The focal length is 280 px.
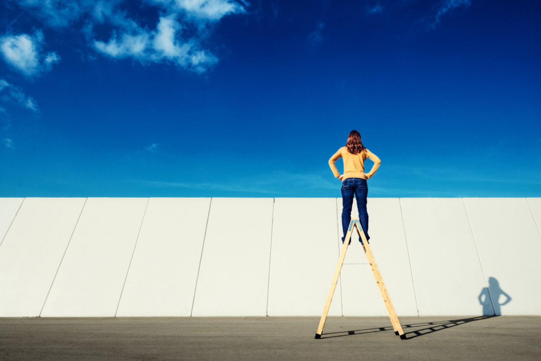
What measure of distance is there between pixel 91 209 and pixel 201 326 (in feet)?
14.1

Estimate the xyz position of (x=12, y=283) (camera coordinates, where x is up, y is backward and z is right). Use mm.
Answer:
(-2078, -5730, -5209)

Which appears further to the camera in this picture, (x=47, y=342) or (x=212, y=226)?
(x=212, y=226)

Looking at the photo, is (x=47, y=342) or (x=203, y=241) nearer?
(x=47, y=342)

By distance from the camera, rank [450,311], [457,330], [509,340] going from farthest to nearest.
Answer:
[450,311], [457,330], [509,340]

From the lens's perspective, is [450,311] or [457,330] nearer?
[457,330]

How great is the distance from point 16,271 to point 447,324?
7.93m

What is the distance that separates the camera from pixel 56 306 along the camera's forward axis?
18.1 feet

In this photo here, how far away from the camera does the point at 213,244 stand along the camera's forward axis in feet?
19.7

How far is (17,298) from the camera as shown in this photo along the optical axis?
559 cm

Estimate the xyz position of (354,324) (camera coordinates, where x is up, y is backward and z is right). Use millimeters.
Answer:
(-2063, -4066, 1211)

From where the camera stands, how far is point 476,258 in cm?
564

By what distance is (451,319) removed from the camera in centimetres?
473

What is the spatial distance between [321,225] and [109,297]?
448 cm

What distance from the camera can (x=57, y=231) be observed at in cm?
625

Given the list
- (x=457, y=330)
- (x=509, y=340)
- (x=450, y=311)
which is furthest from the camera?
(x=450, y=311)

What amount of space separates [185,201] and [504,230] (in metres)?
6.85

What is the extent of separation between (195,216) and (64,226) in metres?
2.92

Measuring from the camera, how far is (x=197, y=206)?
6.45 metres

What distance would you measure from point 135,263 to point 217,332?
10.8ft

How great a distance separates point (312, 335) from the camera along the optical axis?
3006 mm

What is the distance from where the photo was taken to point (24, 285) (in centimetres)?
570

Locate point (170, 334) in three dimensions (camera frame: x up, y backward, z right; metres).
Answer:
(-1.76, -3.24, -1.15)
